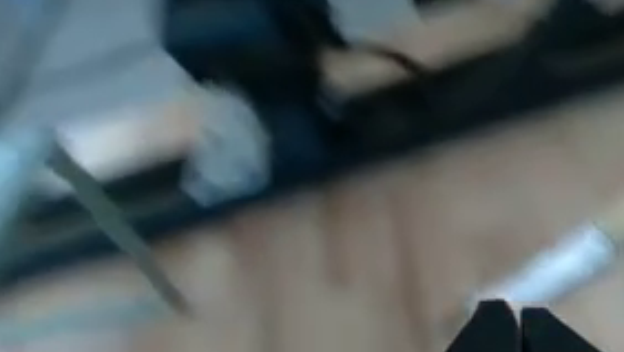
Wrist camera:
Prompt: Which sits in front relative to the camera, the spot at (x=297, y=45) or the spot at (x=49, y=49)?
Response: the spot at (x=297, y=45)

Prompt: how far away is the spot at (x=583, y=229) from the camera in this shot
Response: 373 mm

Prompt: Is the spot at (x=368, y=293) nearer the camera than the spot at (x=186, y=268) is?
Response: yep

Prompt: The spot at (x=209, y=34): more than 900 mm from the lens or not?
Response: nope

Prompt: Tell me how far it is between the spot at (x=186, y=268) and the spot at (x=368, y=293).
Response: 134 mm

